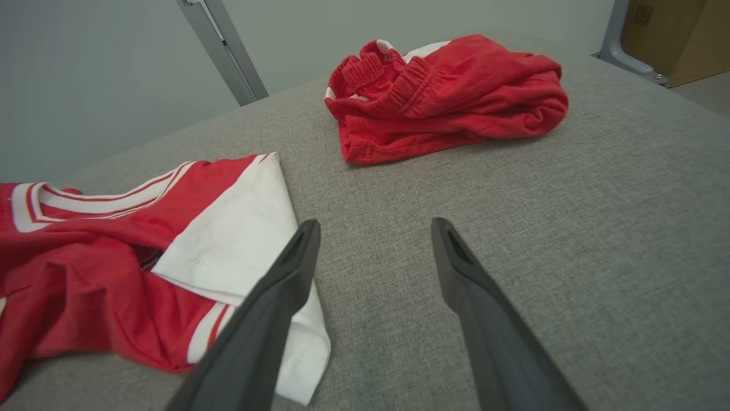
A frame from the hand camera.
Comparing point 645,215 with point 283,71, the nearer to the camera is point 645,215.
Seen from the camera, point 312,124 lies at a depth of 10.1 inches.
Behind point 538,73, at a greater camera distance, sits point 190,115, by 16.2 inches.
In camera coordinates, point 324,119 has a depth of 10.2 inches.
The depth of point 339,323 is 5.3 inches.
